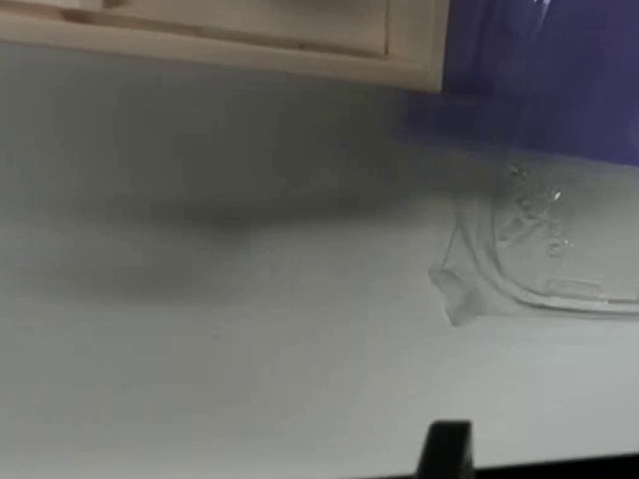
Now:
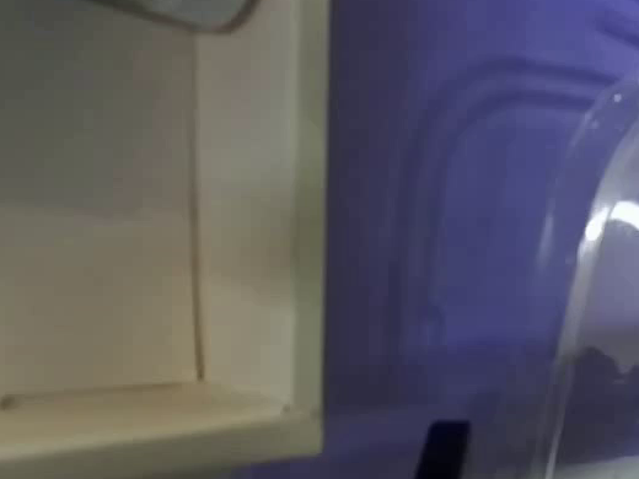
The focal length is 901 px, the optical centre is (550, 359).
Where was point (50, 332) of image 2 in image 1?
[320, 14]
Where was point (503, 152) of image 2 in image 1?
out of view
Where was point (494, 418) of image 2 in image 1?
[542, 118]
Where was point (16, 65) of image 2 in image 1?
out of view
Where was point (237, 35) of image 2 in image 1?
out of view
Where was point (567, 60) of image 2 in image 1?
out of view
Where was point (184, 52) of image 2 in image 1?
out of view
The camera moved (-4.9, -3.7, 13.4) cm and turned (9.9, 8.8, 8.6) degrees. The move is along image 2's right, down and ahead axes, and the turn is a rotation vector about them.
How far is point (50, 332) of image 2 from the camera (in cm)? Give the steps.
Match in image 1: (320, 14)
Lens distortion: small
Without the rotation = (320, 14) rotated by (-9.9, -8.8, -8.6) degrees = (141, 217)
Shift in y = 217 - 332 = -115 px
Pixels from centre = 217 - 359 = -142 px
Depth = (focal length * move down - pixels from centre * move ahead) / shift = (901 * (-3.7) - (-142) * 13.4) / (-115) = (-3333.7 - (-1902.8)) / (-115) = -1430.9 / (-115) = 12.4 cm
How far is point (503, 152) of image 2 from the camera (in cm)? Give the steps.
Match in image 1: out of view, so can't triangulate
Estimated depth ≈ 18.0 cm
